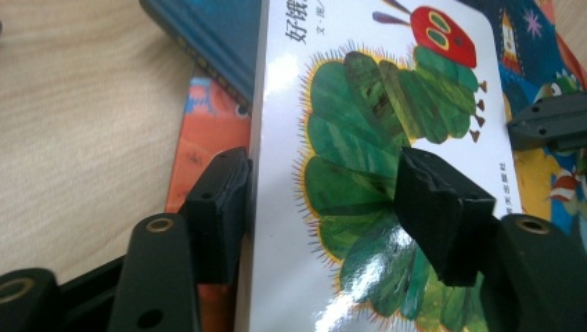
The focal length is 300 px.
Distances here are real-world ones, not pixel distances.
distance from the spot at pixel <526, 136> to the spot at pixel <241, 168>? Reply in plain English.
It comes to 5.5 in.
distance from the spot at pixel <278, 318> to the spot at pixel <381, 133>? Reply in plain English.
It comes to 2.6 in.
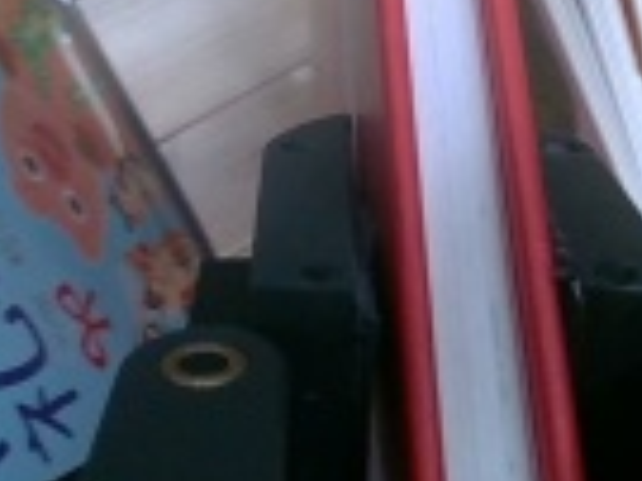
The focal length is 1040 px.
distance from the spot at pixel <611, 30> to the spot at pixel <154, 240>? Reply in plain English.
It comes to 6.1 in.
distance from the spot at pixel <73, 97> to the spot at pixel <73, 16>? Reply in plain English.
It comes to 4.1 in.
